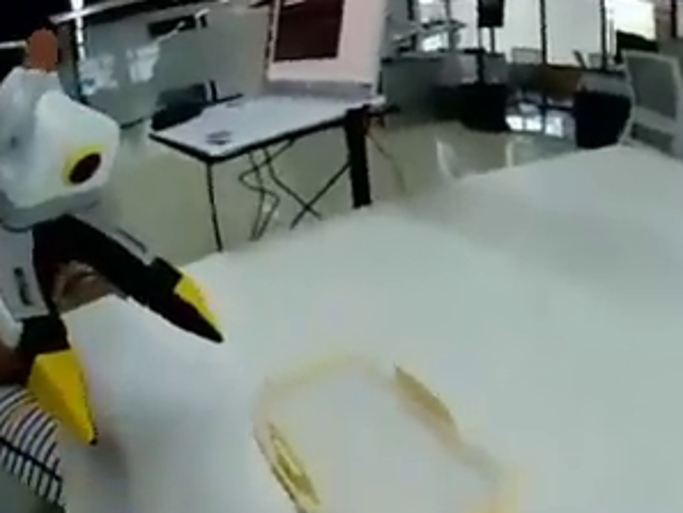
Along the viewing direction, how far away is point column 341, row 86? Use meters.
0.709
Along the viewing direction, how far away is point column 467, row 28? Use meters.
5.137
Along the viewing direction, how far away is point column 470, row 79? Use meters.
5.143
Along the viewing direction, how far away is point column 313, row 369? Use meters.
0.381
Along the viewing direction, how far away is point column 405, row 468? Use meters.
0.278
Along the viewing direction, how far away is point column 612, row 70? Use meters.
4.268
